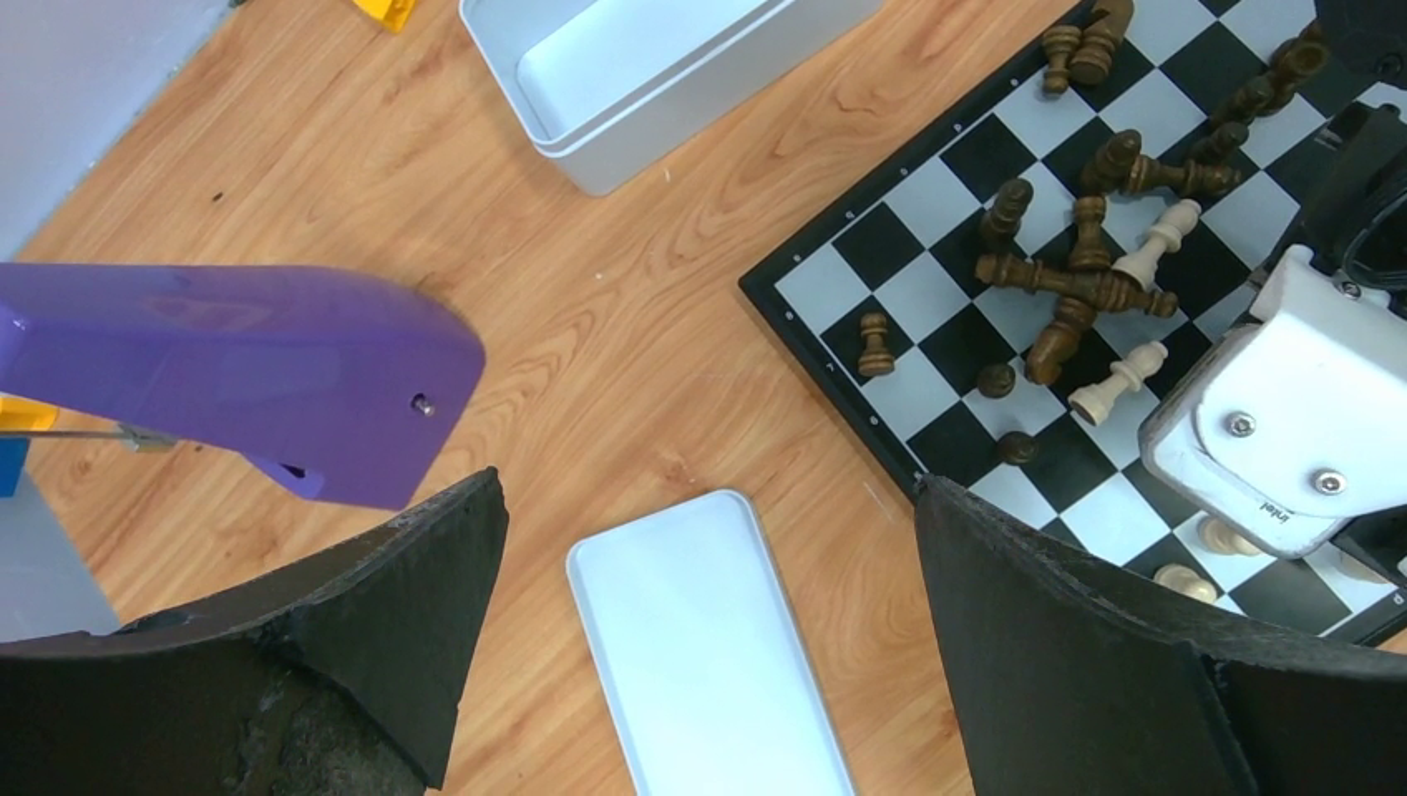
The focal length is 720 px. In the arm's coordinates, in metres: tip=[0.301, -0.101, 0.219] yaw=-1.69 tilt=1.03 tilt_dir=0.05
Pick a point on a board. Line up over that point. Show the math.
Board: at (881, 256)
Where the gripper would land: (820, 491)
Error right in the picture ≈ 0.031 m
Error up in the picture ≈ 0.109 m
Picture right, in the arm's axes = (cos(yaw), sin(yaw)) = (cos(-1.69), sin(-1.69)) = (-0.119, -0.993)
Picture up, in the arm's axes = (-sin(yaw), cos(yaw)) = (0.993, -0.119)
Move = error right · picture right + error up · picture up = 0.031 · (-0.119, -0.993) + 0.109 · (0.993, -0.119) = (0.105, -0.044) m
Target = tip + move = (0.301, -0.101) + (0.105, -0.044) = (0.406, -0.145) m
Length of the move = √(0.105² + (-0.044)²) = 0.114 m
Lined up already (within 0.02 m)? 0.114 ≥ 0.02, so no
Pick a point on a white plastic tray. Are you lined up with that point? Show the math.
White plastic tray: at (720, 720)
Where the gripper would land: (820, 491)
Error right in the picture ≈ -0.048 m
Error up in the picture ≈ -0.112 m
Picture right, in the arm's axes = (cos(yaw), sin(yaw)) = (cos(-1.69), sin(-1.69)) = (-0.119, -0.993)
Picture up, in the arm's axes = (-sin(yaw), cos(yaw)) = (0.993, -0.119)
Move = error right · picture right + error up · picture up = -0.048 · (-0.119, -0.993) + (-0.112) · (0.993, -0.119) = (-0.106, 0.061) m
Target = tip + move = (0.301, -0.101) + (-0.106, 0.061) = (0.195, -0.040) m
Length of the move = √((-0.106)² + 0.061²) = 0.122 m
Lined up (within 0.02 m)? 0.122 ≥ 0.02, so no
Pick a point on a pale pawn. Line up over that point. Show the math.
Pale pawn: at (1180, 219)
Where the gripper would land: (820, 491)
Error right in the picture ≈ 0.154 m
Error up in the picture ≈ 0.114 m
Picture right, in the arm's axes = (cos(yaw), sin(yaw)) = (cos(-1.69), sin(-1.69)) = (-0.119, -0.993)
Picture up, in the arm's axes = (-sin(yaw), cos(yaw)) = (0.993, -0.119)
Move = error right · picture right + error up · picture up = 0.154 · (-0.119, -0.993) + 0.114 · (0.993, -0.119) = (0.095, -0.166) m
Target = tip + move = (0.301, -0.101) + (0.095, -0.166) = (0.396, -0.267) m
Length of the move = √(0.095² + (-0.166)²) = 0.191 m
Lined up already (within 0.02 m)? 0.191 ≥ 0.02, so no
